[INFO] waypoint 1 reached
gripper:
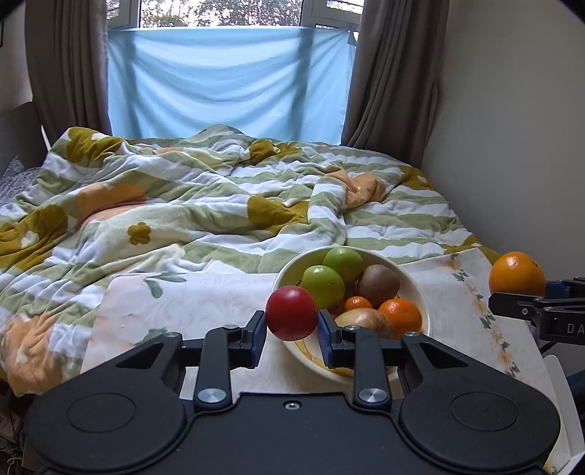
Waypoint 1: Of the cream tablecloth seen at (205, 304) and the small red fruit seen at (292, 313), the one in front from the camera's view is the small red fruit.
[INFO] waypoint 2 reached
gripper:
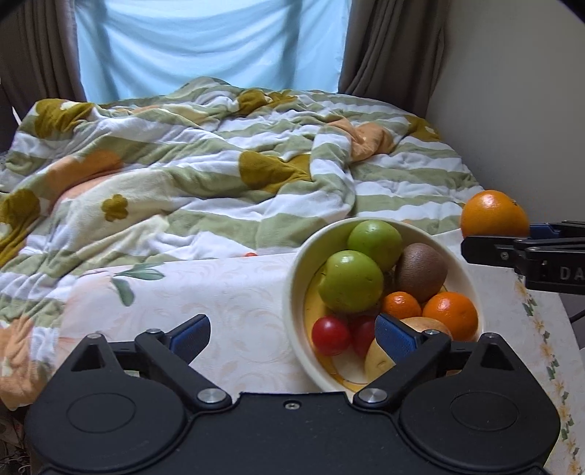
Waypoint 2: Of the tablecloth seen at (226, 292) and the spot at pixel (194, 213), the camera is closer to the tablecloth seen at (226, 292).
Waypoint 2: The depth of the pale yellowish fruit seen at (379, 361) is 159 millimetres.
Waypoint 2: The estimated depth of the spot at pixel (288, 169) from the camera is 582 millimetres.
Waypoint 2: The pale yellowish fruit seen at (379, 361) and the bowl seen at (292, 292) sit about 86 millimetres from each other.
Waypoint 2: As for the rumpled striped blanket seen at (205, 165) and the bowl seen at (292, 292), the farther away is the rumpled striped blanket.
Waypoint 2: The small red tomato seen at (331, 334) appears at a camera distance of 196 millimetres.
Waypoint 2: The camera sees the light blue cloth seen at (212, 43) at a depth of 911 millimetres.
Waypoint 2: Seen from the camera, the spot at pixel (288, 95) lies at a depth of 892 millimetres.
